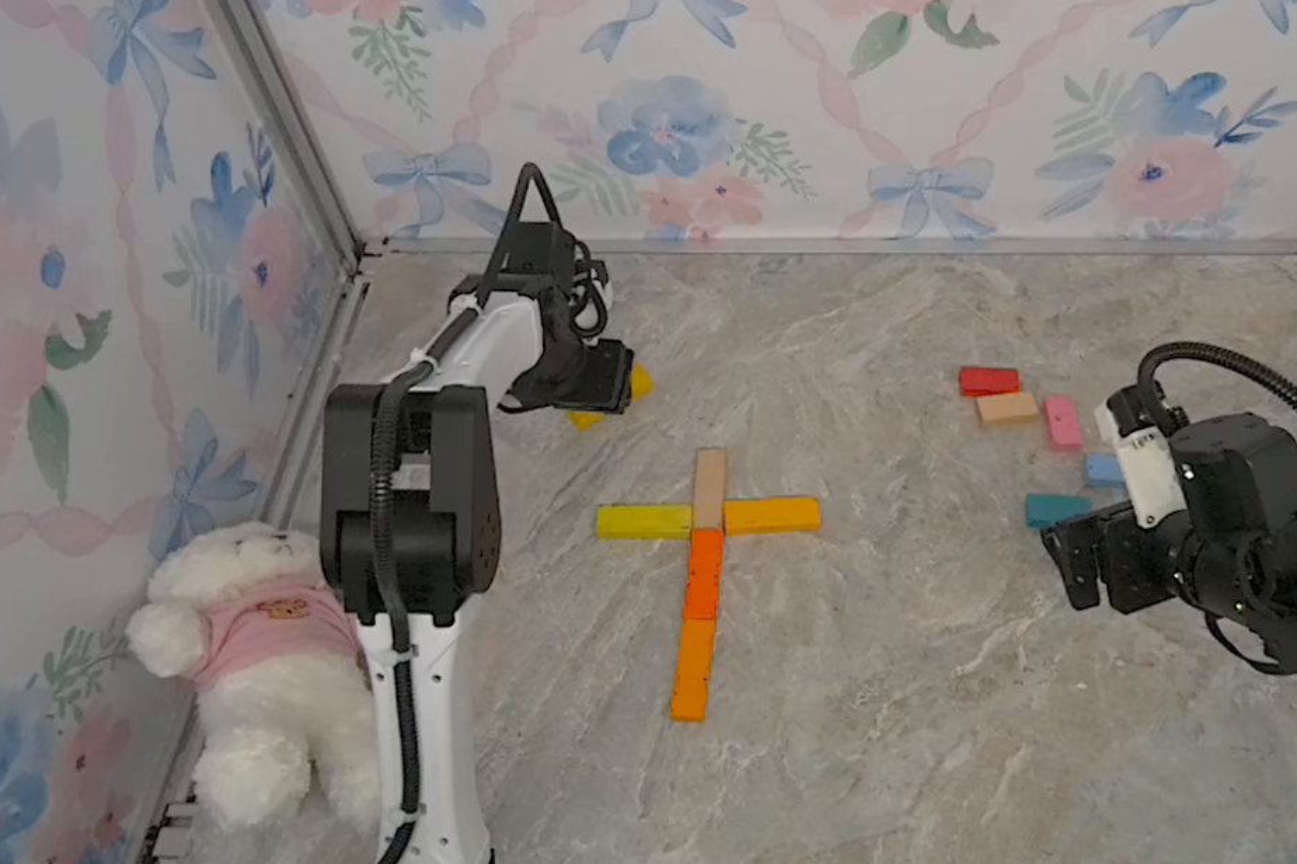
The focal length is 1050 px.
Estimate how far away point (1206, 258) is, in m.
1.220
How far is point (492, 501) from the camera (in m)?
0.654
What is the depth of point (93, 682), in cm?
81.6
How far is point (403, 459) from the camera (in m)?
0.653
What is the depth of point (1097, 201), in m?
1.218
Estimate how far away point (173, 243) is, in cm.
93.1
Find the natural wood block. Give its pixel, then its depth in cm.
(710, 477), 101.7 cm
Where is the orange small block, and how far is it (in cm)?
(693, 682), 89.6 cm
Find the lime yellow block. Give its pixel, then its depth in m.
(607, 522), 0.983 m
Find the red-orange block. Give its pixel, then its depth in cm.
(703, 570), 96.7 cm
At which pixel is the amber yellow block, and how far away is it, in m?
(739, 518), 0.989 m
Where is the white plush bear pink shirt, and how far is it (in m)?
(276, 662), 0.812 m
